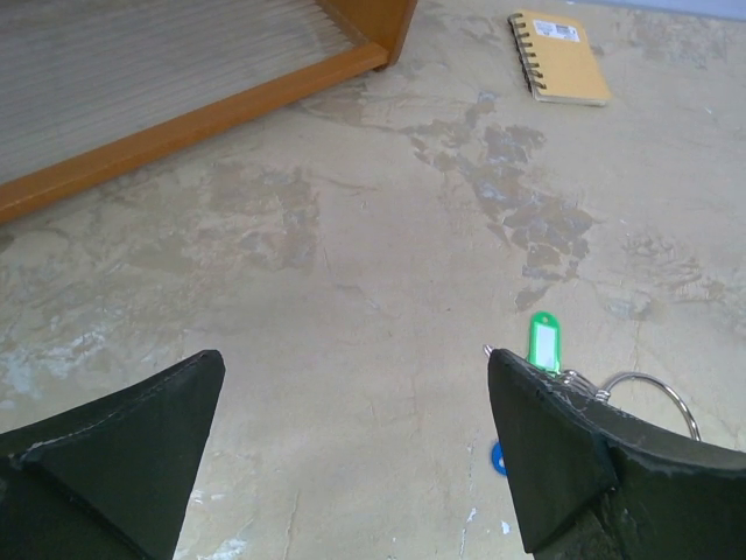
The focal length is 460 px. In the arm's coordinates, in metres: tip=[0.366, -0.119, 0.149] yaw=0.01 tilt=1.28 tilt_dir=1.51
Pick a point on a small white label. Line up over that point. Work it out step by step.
Small white label: at (544, 28)
Spot straight below the gripper: (314, 420)
Gap right in the picture ~ 0.200 m
Gap up in the picture ~ 0.368 m
Picture right, in the arm's axes = (cos(yaw), sin(yaw)) = (cos(0.01), sin(0.01)) = (1.000, 0.010)
Picture up, in the arm's axes = (-sin(yaw), cos(yaw)) = (-0.010, 1.000)
Move = gap right * picture right + gap up * picture up = 0.200 * (1.000, 0.010) + 0.368 * (-0.010, 1.000) = (0.196, 0.370) m
Target = tip + move = (0.366, -0.119) + (0.196, 0.370) = (0.562, 0.251) m
Distance to move = sqrt(0.196**2 + 0.370**2) = 0.419 m
Lined up to begin with (within 0.02 m)? 0.419 >= 0.02, so no
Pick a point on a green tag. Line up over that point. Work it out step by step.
Green tag: at (544, 338)
Spot straight below the gripper: (314, 420)
Gap right in the picture ~ 0.158 m
Gap up in the picture ~ 0.058 m
Picture right, in the arm's axes = (cos(yaw), sin(yaw)) = (cos(0.01), sin(0.01)) = (1.000, 0.010)
Picture up, in the arm's axes = (-sin(yaw), cos(yaw)) = (-0.010, 1.000)
Move = gap right * picture right + gap up * picture up = 0.158 * (1.000, 0.010) + 0.058 * (-0.010, 1.000) = (0.157, 0.060) m
Target = tip + move = (0.366, -0.119) + (0.157, 0.060) = (0.523, -0.059) m
Distance to move = sqrt(0.157**2 + 0.060**2) = 0.168 m
Lined up to begin with (within 0.02 m)? 0.168 >= 0.02, so no
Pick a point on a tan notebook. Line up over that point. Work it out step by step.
Tan notebook: at (561, 67)
Spot straight below the gripper: (314, 420)
Gap right in the picture ~ 0.210 m
Gap up in the picture ~ 0.321 m
Picture right, in the arm's axes = (cos(yaw), sin(yaw)) = (cos(0.01), sin(0.01)) = (1.000, 0.010)
Picture up, in the arm's axes = (-sin(yaw), cos(yaw)) = (-0.010, 1.000)
Move = gap right * picture right + gap up * picture up = 0.210 * (1.000, 0.010) + 0.321 * (-0.010, 1.000) = (0.207, 0.323) m
Target = tip + move = (0.366, -0.119) + (0.207, 0.323) = (0.573, 0.204) m
Distance to move = sqrt(0.207**2 + 0.323**2) = 0.384 m
Lined up to begin with (within 0.02 m)? 0.384 >= 0.02, so no
